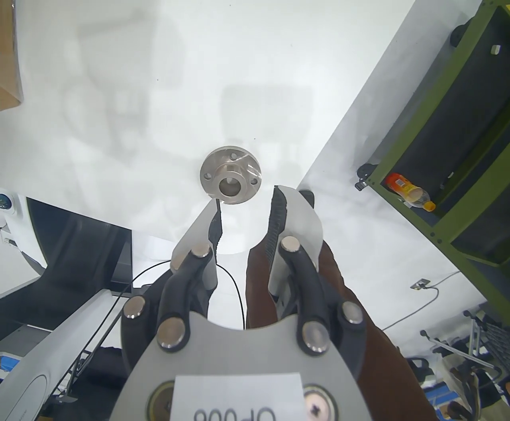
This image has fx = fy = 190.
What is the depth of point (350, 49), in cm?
12.5
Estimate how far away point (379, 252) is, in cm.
116.1
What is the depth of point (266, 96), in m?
0.144
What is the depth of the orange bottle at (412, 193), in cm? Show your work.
Physical size: about 19.2 cm
Edges: (387, 177), (434, 208)
Apparent size = sqrt((434 - 387)^2 + (208 - 177)^2) = 56 px
Depth = focal length * physical size / apparent size = 190 * 19.2 / 56 = 65.1 cm
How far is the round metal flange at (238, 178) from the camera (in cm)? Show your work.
Physical size: about 5.4 cm
Edges: (204, 162), (259, 188)
Apparent size = sqrt((259 - 204)^2 + (188 - 162)^2) = 61 px
Depth = focal length * physical size / apparent size = 190 * 5.4 / 61 = 16.8 cm
